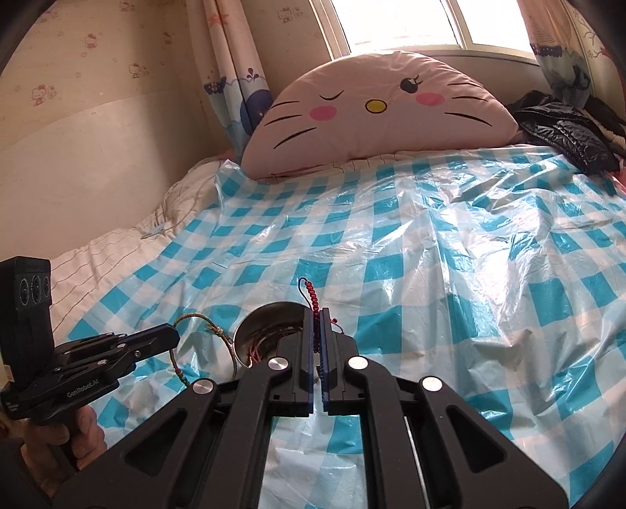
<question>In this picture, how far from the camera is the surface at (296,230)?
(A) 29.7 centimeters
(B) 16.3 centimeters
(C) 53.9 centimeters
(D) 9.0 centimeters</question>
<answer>C</answer>
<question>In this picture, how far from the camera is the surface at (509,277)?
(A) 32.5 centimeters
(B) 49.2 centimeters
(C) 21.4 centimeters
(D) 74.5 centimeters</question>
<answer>C</answer>
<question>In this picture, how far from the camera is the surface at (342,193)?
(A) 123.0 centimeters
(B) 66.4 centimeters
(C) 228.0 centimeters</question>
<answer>B</answer>
